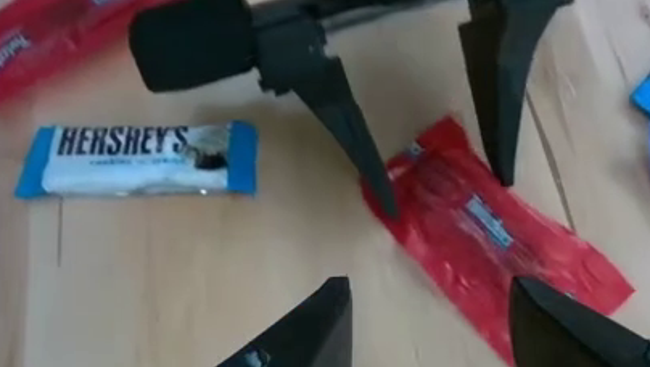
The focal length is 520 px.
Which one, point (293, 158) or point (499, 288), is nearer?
point (499, 288)

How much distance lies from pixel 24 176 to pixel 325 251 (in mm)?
124

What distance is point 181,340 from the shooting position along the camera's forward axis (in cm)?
20.3

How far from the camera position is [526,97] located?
24.6 centimetres

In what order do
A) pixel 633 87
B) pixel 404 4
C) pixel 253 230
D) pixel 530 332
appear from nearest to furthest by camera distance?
pixel 530 332 → pixel 404 4 → pixel 253 230 → pixel 633 87

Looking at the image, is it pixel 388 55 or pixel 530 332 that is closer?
pixel 530 332

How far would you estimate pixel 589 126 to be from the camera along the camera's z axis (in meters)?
0.239

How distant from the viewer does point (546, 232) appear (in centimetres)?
21.3

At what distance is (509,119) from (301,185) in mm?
92

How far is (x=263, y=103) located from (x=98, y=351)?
121 millimetres

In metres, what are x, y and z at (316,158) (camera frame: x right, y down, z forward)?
(-0.003, -0.011, 0.234)

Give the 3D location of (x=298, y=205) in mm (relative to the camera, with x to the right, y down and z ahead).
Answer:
(-10, 9, 225)

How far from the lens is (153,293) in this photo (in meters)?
0.210

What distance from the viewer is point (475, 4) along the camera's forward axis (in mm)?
211

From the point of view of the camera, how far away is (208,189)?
0.221 m

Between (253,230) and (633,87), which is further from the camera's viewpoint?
(633,87)

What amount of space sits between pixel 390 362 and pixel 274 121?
4.58 inches

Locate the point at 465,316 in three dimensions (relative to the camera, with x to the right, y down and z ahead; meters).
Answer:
(0.056, 0.053, 0.202)

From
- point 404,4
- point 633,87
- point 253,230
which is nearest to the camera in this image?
point 404,4

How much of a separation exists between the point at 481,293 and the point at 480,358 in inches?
0.99

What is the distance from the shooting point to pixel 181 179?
0.220 meters

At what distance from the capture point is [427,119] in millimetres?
242

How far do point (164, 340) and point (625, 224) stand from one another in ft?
0.651
